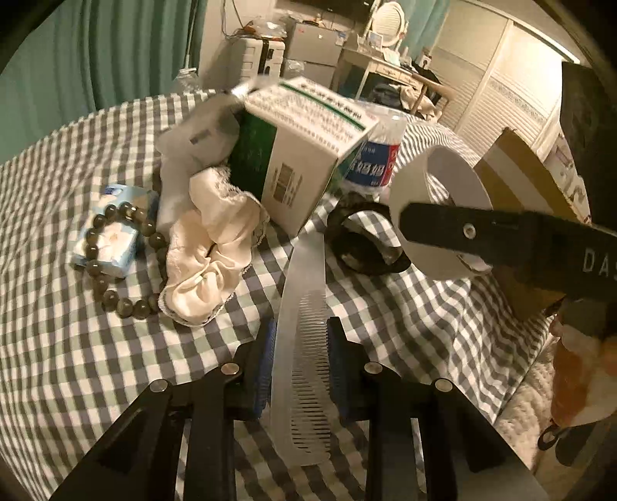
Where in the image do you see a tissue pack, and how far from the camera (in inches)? (112, 239), 5.1 inches
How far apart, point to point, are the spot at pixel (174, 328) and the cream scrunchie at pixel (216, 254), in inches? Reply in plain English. About 2.1 inches.
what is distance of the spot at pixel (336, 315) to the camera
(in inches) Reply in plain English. About 6.1 inches.
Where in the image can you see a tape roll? (412, 187)
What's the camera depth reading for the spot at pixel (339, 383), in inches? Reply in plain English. Roughly 3.0 inches.
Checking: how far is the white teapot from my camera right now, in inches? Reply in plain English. I don't see any white teapot in this image.
